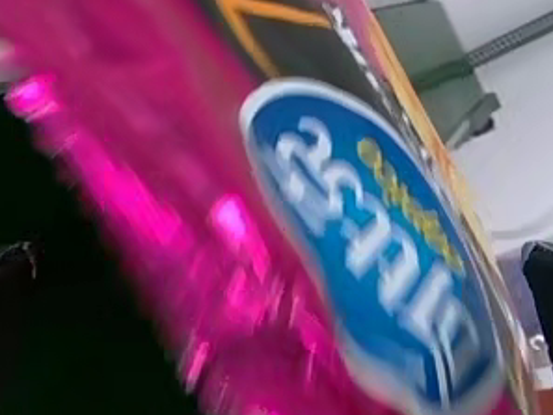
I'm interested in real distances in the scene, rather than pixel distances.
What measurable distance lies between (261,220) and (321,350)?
1.5cm

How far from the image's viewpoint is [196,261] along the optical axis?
7.5 cm

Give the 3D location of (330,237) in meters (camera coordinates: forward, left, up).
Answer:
(0.090, -0.006, -0.004)

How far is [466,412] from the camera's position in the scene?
3.87 inches

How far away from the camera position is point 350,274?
91 mm

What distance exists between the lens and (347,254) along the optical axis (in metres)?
0.092

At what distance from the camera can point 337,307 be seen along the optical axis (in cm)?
8.4

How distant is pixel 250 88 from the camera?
0.094 m

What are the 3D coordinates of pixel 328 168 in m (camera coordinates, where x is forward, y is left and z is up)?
(0.099, -0.007, 0.005)

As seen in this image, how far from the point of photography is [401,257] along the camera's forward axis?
10.2 cm

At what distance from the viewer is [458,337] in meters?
0.105

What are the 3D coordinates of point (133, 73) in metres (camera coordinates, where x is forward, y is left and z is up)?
(0.079, 0.016, 0.015)

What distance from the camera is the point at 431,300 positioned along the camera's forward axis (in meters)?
0.104
